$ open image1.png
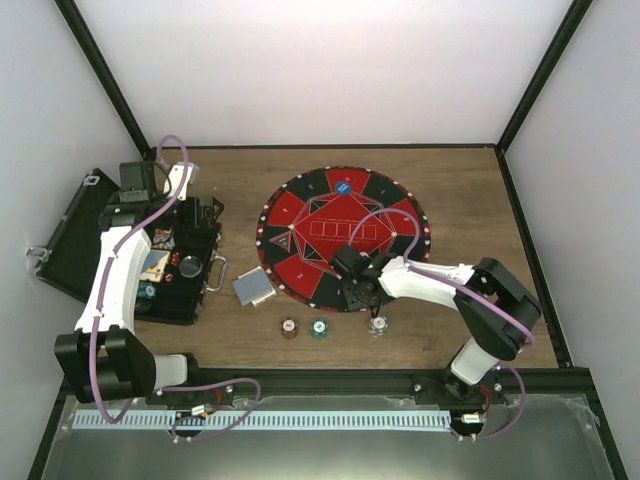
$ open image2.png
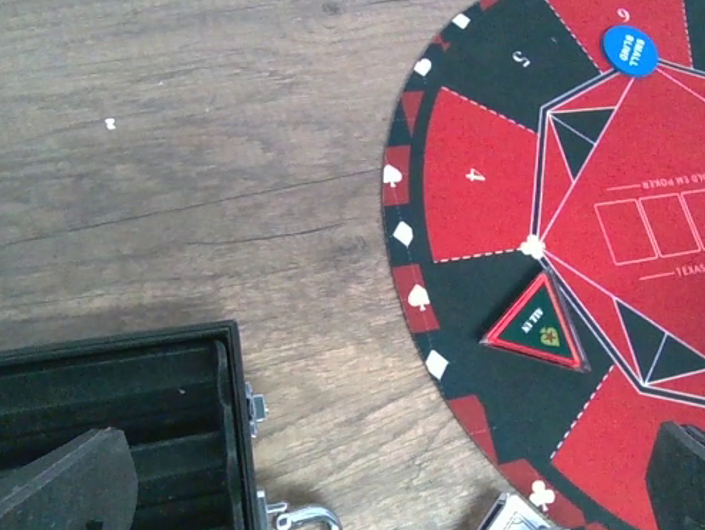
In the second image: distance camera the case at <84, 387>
29.1 centimetres

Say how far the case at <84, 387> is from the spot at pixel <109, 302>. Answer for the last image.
5.1 centimetres

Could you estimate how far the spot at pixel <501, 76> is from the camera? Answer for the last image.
40.9 centimetres

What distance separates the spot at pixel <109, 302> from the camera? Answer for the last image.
32.2 centimetres

